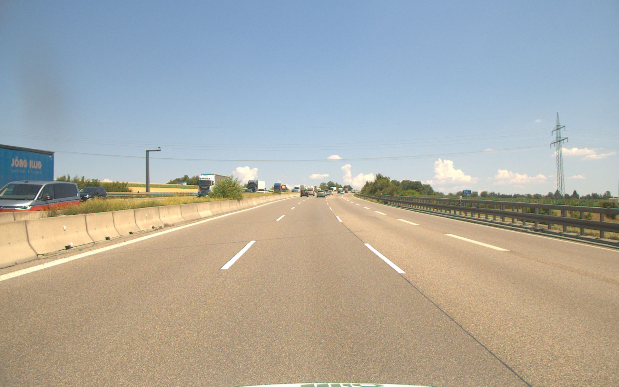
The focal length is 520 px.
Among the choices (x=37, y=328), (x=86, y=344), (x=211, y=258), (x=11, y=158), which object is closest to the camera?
(x=86, y=344)

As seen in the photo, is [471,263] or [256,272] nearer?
[256,272]

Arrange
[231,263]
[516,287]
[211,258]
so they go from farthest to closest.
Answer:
1. [211,258]
2. [231,263]
3. [516,287]

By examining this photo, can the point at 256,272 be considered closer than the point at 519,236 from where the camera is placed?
Yes

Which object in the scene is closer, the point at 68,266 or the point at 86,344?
the point at 86,344

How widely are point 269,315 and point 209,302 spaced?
1.18m

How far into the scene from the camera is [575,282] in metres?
9.34

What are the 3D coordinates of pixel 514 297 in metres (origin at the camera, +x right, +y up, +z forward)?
(3.04, -1.55, 7.93)

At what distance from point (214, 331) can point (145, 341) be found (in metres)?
0.79

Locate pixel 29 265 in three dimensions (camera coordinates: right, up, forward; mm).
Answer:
(-5677, -1427, 10377)

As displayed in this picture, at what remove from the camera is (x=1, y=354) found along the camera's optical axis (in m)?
4.83

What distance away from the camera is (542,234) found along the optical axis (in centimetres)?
2024

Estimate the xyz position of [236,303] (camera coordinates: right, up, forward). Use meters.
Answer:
(-1.08, -1.48, 7.16)

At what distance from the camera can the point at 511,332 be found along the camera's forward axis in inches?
231

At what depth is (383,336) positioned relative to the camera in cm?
564

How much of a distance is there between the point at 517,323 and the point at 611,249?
10.9 meters

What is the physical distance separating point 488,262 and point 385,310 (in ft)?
19.3

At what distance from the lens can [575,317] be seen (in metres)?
6.67

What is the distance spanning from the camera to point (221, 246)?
1448cm

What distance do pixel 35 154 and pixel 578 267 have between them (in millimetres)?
33289

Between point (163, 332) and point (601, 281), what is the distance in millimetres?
7849

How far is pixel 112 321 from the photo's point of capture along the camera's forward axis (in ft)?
20.0

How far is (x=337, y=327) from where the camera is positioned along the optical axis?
5.96 meters
